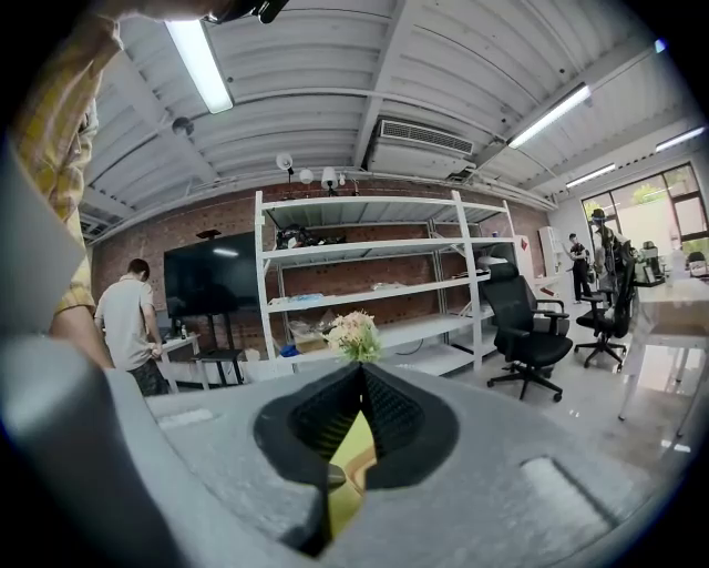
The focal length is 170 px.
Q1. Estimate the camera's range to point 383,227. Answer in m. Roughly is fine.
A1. 2.2

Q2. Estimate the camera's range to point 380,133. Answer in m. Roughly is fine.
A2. 1.5

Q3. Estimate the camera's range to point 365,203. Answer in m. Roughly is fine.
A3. 1.6

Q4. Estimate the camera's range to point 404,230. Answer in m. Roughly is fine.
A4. 2.3

